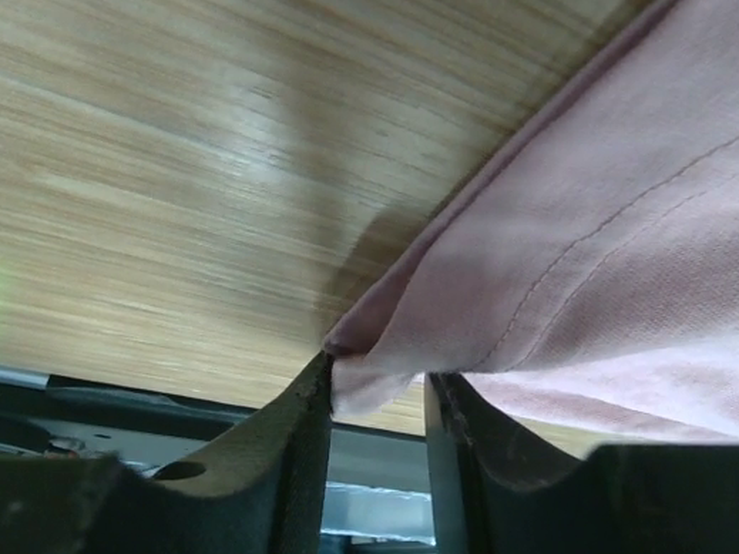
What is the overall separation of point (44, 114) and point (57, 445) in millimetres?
179

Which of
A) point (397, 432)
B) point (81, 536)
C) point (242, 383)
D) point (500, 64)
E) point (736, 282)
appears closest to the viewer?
point (81, 536)

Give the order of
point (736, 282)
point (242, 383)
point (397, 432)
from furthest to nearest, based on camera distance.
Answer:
point (397, 432) > point (242, 383) > point (736, 282)

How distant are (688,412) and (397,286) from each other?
103 millimetres

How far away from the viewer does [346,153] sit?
77 millimetres

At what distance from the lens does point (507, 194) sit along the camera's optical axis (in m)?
0.078

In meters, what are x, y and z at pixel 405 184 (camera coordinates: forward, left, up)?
(0.082, -0.005, 0.014)

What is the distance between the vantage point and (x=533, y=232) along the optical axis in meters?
0.085

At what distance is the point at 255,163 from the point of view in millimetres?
81

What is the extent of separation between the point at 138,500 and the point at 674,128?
0.066 metres

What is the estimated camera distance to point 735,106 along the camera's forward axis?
0.199 ft

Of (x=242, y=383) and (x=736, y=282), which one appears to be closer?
(x=736, y=282)

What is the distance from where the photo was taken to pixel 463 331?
110 mm

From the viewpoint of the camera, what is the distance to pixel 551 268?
9.2cm

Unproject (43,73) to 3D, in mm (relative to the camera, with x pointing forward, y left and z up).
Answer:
(68, 39, 24)

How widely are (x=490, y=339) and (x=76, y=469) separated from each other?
89 mm

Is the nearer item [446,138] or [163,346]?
[446,138]

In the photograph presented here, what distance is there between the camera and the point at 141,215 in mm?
95

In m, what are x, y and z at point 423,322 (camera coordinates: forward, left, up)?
(0.110, -0.011, -0.009)

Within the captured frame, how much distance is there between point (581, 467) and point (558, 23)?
44 millimetres

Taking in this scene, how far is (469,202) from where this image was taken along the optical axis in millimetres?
85

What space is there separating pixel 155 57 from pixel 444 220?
47 millimetres

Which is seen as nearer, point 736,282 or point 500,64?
point 500,64
